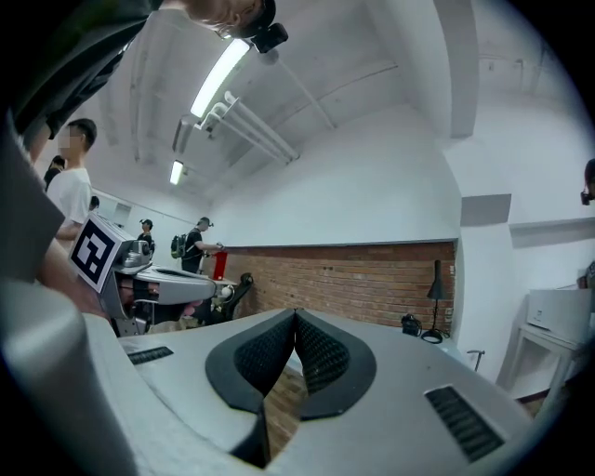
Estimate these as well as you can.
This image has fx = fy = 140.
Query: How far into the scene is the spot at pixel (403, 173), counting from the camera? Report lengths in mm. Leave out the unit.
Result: 968
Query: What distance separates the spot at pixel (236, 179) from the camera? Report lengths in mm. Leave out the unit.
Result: 3198
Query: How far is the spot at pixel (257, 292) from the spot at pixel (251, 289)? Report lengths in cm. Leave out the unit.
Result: 15.5
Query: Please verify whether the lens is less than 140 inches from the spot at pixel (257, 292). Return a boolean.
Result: true
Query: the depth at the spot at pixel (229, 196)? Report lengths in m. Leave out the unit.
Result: 3.454
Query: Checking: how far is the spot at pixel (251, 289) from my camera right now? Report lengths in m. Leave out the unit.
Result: 2.053
